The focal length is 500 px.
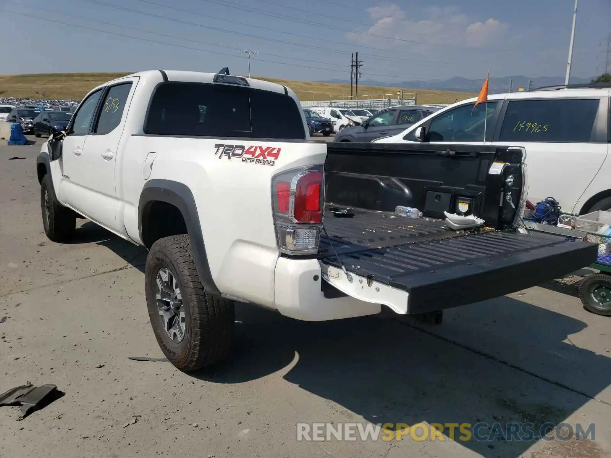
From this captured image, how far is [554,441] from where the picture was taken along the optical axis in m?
2.77

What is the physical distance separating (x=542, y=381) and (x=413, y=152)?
194 centimetres

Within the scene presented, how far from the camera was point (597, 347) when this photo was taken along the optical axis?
3918mm

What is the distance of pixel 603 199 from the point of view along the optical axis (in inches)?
210

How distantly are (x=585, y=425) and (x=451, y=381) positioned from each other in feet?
2.61

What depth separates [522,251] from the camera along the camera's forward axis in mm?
3016

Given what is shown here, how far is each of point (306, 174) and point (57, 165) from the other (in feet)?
14.8

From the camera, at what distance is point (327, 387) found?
327 centimetres

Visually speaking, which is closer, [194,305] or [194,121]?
[194,305]

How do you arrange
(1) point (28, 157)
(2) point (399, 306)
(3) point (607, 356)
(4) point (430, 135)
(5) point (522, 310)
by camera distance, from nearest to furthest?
(2) point (399, 306), (3) point (607, 356), (5) point (522, 310), (4) point (430, 135), (1) point (28, 157)

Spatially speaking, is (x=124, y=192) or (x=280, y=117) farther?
(x=280, y=117)

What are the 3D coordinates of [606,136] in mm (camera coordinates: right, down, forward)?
(3195, -980, 5324)

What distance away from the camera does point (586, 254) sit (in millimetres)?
3125

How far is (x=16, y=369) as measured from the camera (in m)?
3.45

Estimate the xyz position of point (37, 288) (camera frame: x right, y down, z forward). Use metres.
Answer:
(-2.68, 0.59, 5.02)

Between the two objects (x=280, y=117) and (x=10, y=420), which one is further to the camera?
(x=280, y=117)

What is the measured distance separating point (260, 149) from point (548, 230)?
227 cm

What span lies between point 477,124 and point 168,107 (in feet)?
13.3

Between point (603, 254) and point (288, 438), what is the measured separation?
3291mm

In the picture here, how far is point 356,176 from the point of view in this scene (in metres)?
4.57

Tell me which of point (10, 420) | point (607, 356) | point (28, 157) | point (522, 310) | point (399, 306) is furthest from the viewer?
point (28, 157)

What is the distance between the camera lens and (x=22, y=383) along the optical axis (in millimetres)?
3281

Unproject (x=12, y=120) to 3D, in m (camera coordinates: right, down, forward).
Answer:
(-16.55, -6.11, 28.30)
